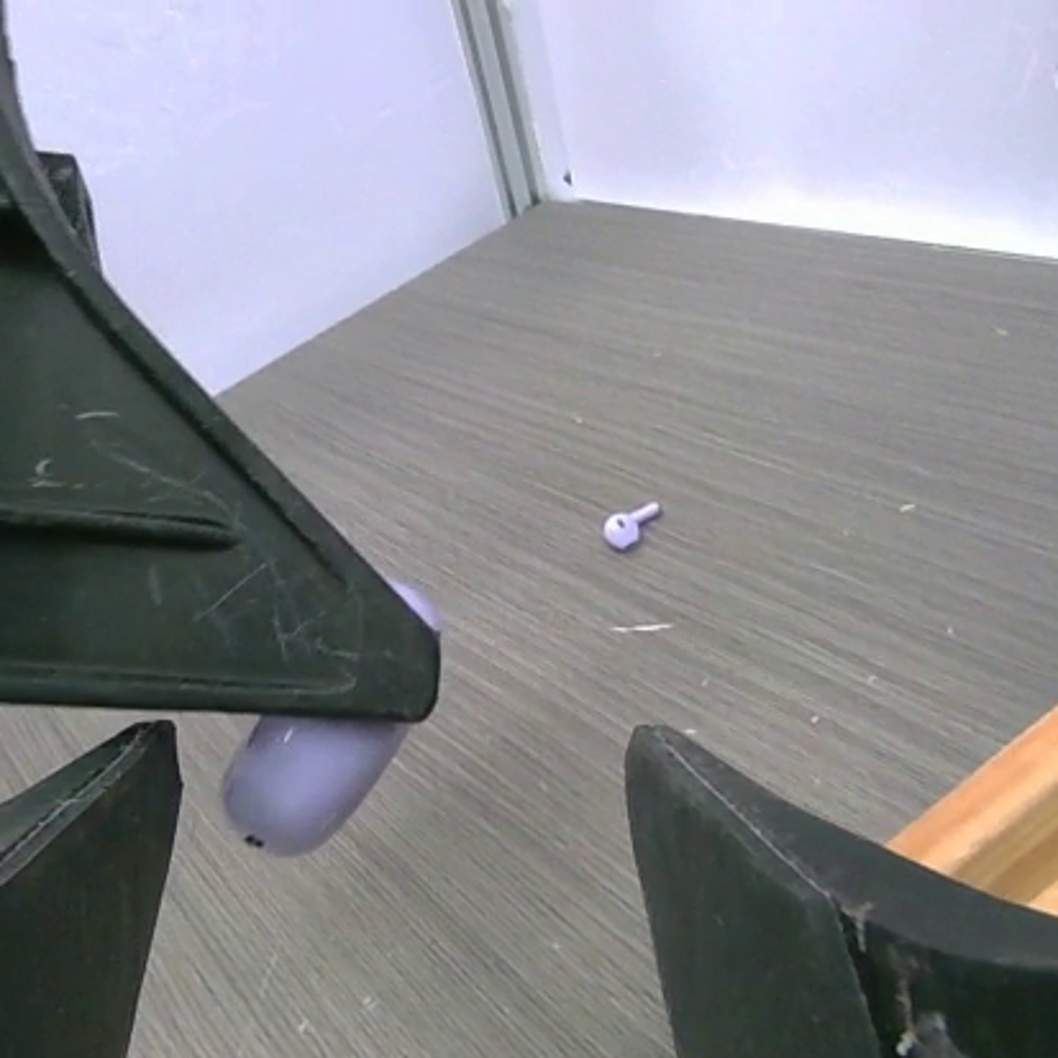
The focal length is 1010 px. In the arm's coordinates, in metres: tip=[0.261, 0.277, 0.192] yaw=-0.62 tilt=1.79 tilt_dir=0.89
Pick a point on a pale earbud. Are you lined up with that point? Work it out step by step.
Pale earbud: at (306, 769)
Going straight down, the gripper lands at: (399, 746)
Gap right in the picture ≈ -0.012 m
Gap up in the picture ≈ -0.006 m
Picture right, in the arm's axes = (cos(yaw), sin(yaw)) = (cos(-0.62), sin(-0.62)) = (0.814, -0.581)
Picture up, in the arm's axes = (-sin(yaw), cos(yaw)) = (0.581, 0.814)
Move = gap right · picture right + gap up · picture up = -0.012 · (0.814, -0.581) + (-0.006) · (0.581, 0.814) = (-0.013, 0.002) m
New position = tip + move = (0.261, 0.277) + (-0.013, 0.002) = (0.248, 0.279) m
Length of the move = √((-0.013)² + 0.002²) = 0.013 m
Lined up (within 0.02 m)? 0.013 < 0.02, so yes
